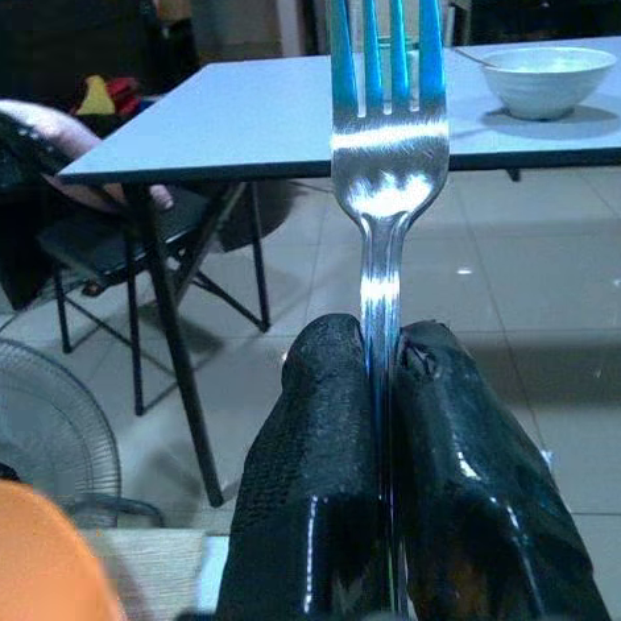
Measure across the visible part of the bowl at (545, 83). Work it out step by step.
Actual size ≈ 12.1 cm
Endpoints: (488, 83), (599, 83)
Apparent size = 599 − 488 = 111 px
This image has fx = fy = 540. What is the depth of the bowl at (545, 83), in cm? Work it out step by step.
Distance = focal length × actual size ÷ apparent size = 540 × 12.1 ÷ 111 = 58.9 cm
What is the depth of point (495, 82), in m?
0.633
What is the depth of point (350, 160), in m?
0.115
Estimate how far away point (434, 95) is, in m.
0.116
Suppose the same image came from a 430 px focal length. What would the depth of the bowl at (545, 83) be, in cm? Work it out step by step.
Distance = focal length × actual size ÷ apparent size = 430 × 12.1 ÷ 111 = 46.9 cm
